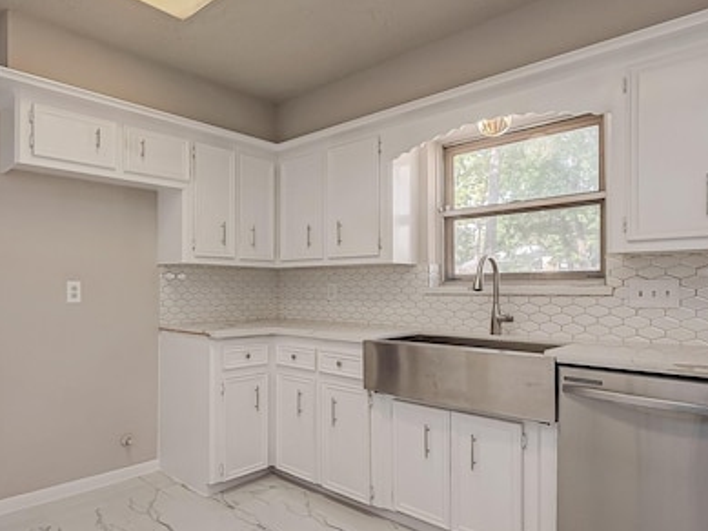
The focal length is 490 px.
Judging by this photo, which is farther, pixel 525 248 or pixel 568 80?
pixel 525 248

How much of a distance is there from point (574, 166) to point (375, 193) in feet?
3.35

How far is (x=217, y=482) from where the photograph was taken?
2703mm

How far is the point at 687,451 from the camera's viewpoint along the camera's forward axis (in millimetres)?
1778

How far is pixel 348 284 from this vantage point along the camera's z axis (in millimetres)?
3446

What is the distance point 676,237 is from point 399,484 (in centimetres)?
159

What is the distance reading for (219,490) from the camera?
8.99ft

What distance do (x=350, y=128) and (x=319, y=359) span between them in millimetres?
1390

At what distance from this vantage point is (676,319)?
7.57ft

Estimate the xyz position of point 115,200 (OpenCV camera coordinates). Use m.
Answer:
(-1.48, -0.40, 2.87)

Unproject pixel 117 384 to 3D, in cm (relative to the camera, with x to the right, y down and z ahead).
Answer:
(-148, 74, 285)

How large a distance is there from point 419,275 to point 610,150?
1.20 m

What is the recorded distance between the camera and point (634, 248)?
219 cm

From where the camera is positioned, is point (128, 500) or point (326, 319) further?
point (326, 319)

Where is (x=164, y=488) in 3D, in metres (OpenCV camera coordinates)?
(-1.14, 1.33, 2.77)

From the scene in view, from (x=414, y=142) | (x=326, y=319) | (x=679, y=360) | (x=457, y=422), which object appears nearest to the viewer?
(x=679, y=360)

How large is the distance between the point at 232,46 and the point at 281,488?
8.54ft

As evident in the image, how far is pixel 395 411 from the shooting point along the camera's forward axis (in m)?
2.49

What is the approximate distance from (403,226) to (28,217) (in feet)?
6.94

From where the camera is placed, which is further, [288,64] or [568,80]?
[288,64]

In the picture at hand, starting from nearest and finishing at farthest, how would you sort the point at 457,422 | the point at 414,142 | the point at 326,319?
the point at 457,422 < the point at 414,142 < the point at 326,319

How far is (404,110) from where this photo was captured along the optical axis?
2796 millimetres

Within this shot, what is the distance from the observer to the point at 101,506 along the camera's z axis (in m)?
2.47
